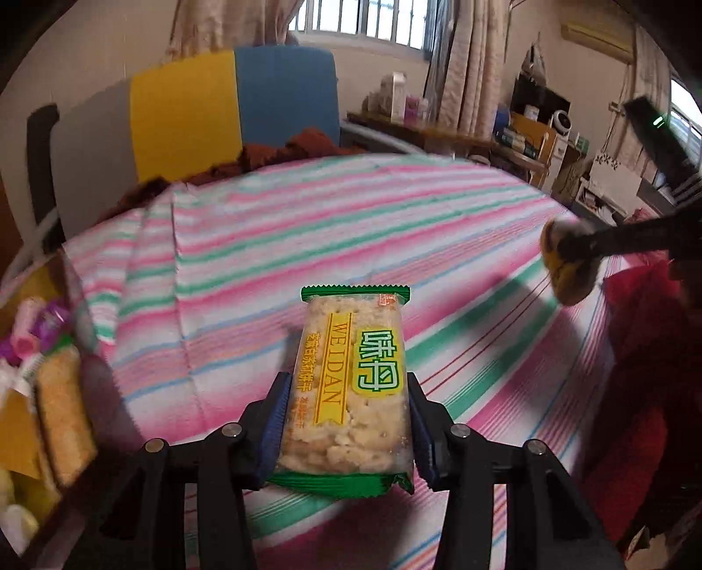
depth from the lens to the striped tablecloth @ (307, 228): 11in
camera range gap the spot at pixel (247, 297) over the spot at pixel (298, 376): 4in
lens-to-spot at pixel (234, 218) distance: 12in
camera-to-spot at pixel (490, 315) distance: 8in
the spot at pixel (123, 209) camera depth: 18in
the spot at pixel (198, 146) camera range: 26in
